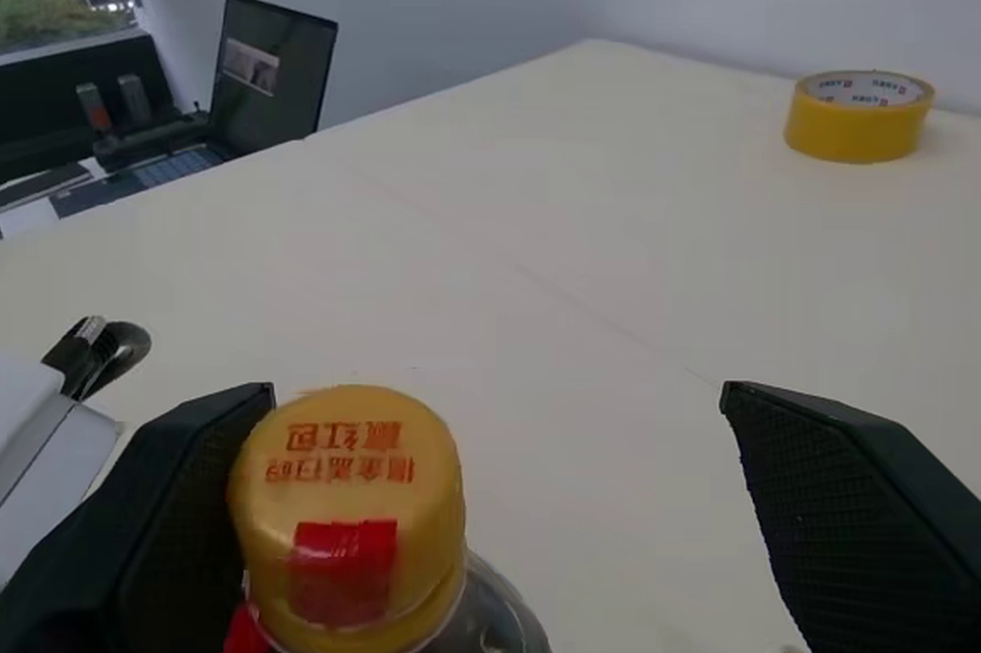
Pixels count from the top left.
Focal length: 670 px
Operator: How wide does the red label at (x=340, y=560) measure?
Robot: It measures about 11 mm.
Operator: Which is nearer to the camera, would you say: the red label at (x=340, y=560) or the yellow tape roll?
Robot: The nearer one is the red label.
